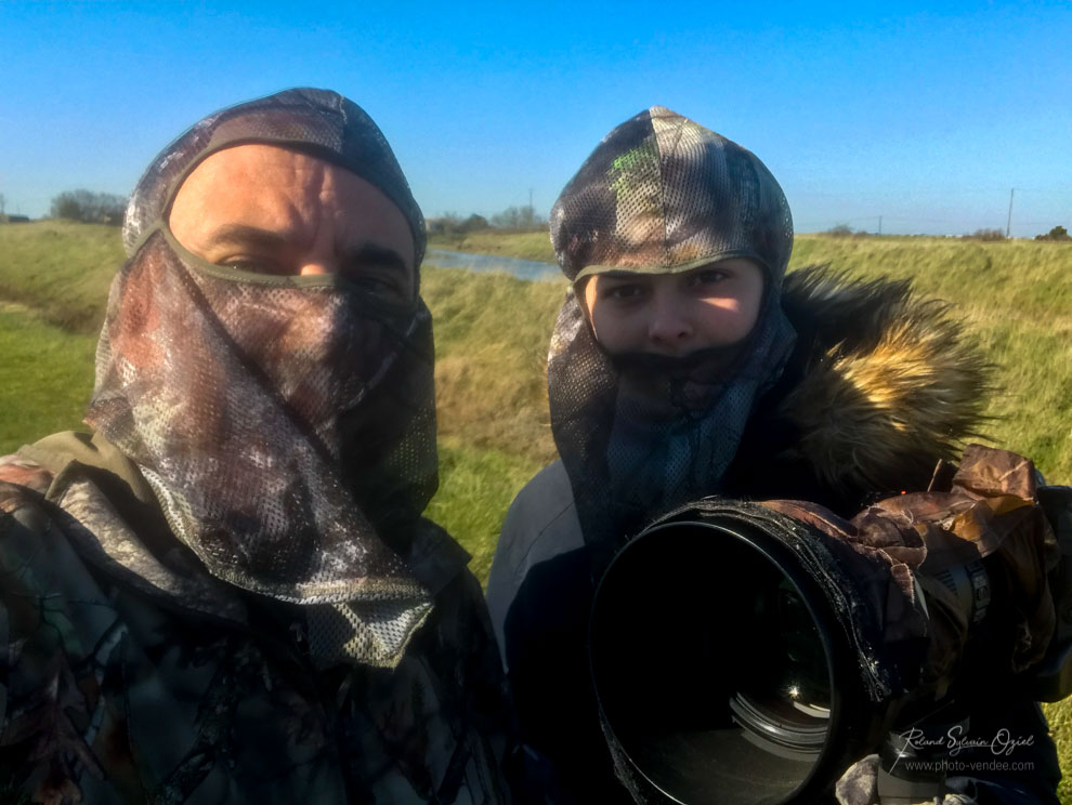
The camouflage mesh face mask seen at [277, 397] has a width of 0.244 meters.
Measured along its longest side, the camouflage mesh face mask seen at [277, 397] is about 0.412 meters.
